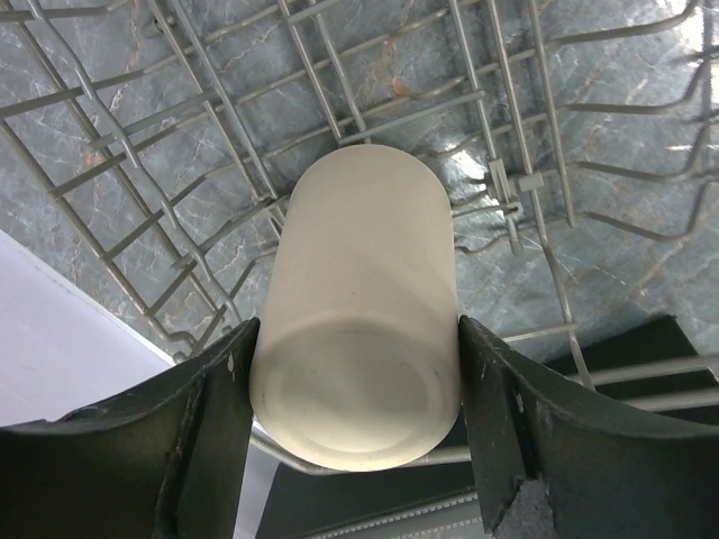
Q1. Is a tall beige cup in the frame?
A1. yes

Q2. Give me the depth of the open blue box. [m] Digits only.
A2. open blue box not visible

